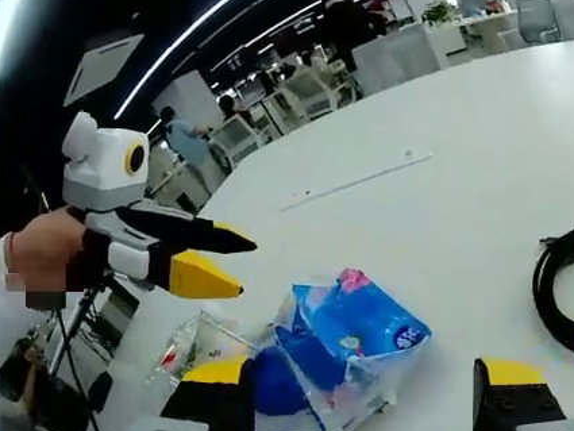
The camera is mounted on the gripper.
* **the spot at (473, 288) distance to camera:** 19cm
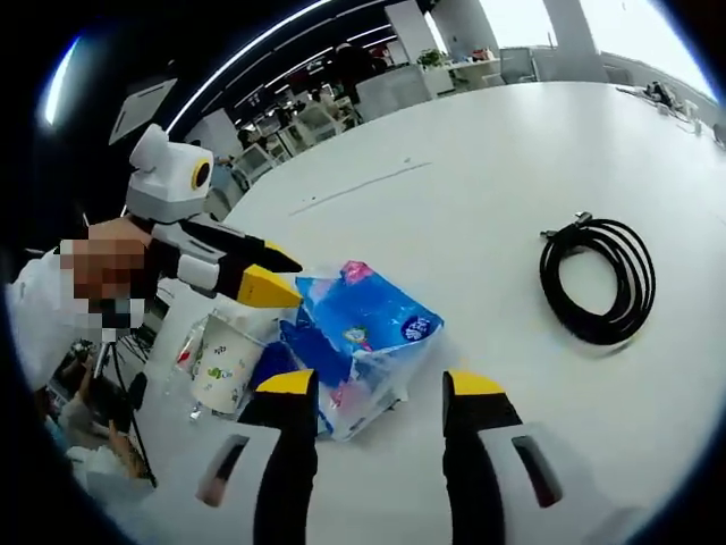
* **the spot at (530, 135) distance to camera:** 32cm
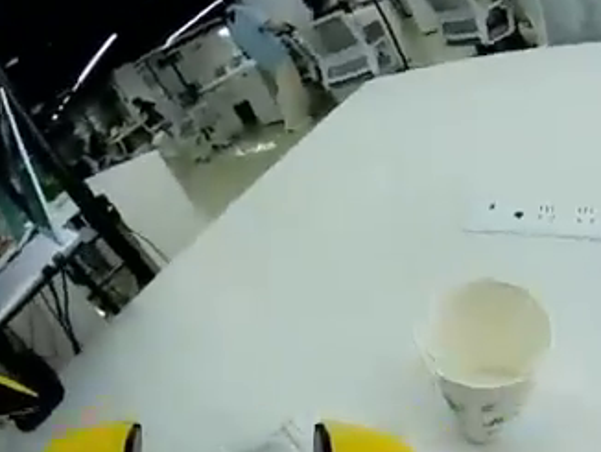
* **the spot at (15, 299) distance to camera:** 42cm
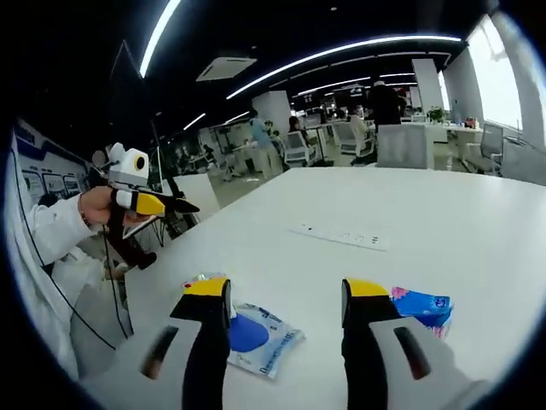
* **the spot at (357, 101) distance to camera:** 273cm
